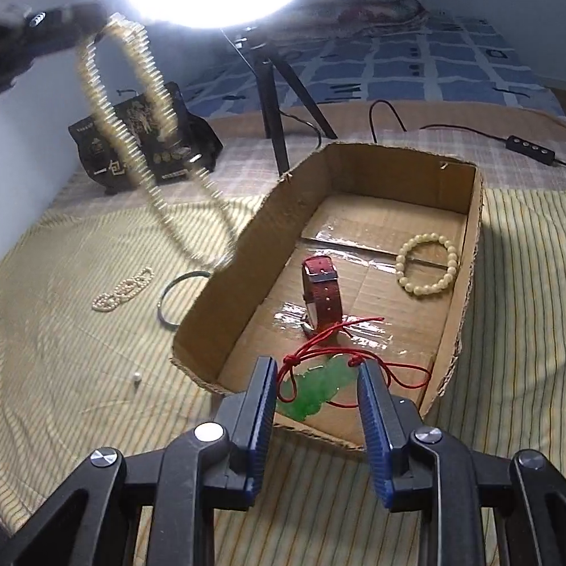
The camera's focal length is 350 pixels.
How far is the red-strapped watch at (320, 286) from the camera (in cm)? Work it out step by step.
Physical span ≈ 5.3 cm
Edge pixels: (316, 255), (326, 328)
Span in the image = √((326 - 316)² + (328 - 255)²) = 74 px
Distance = focal length × physical span / span in the image = 350 × 5.3 / 74 = 25.1 cm
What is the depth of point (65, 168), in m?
0.633
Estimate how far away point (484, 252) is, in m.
0.298
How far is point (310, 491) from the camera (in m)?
0.206
